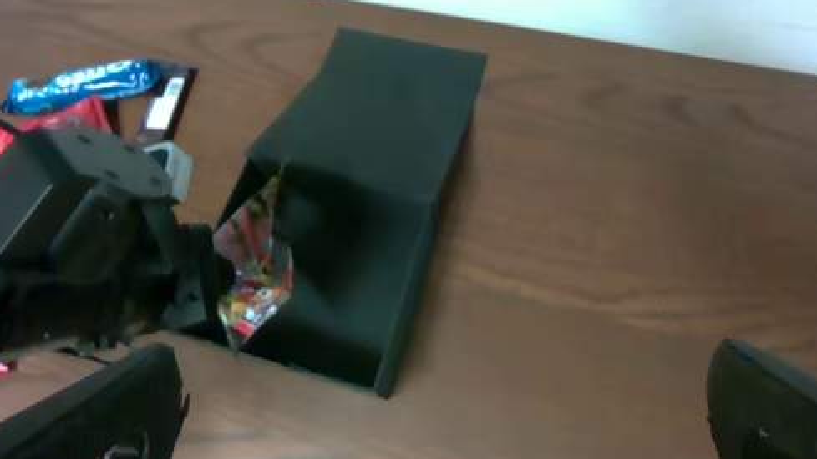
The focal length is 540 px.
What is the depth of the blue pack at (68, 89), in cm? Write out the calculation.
Actual size ≈ 18.3 cm
Edge pixels: (6, 101), (160, 73)
Size in pixels = √((160 - 6)² + (101 - 73)²) = 157 px
Distance = focal length × actual size / size in pixels = 540 × 18.3 / 157 = 62.9 cm
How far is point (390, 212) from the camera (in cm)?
55.6
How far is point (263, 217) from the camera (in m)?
0.464
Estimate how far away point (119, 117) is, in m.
0.669
